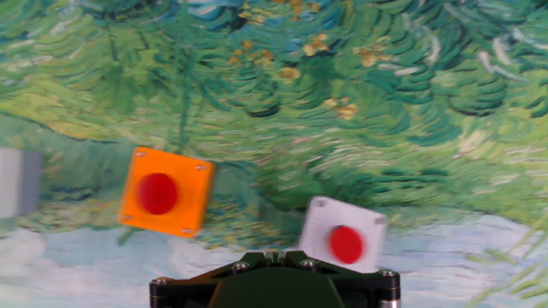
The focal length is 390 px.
### Jaw opening for the orange box at (169, 178), in cm? Number only.
8.2

### Please report the distance between the lens and the orange box at (169, 178). I need it in cm. Number only.
36.6

